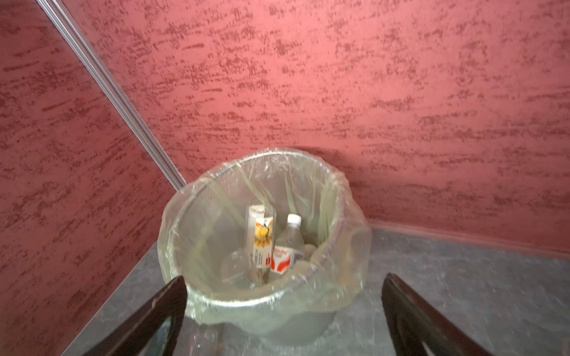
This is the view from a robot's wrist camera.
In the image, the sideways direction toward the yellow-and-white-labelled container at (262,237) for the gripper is left.
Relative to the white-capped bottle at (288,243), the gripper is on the left.
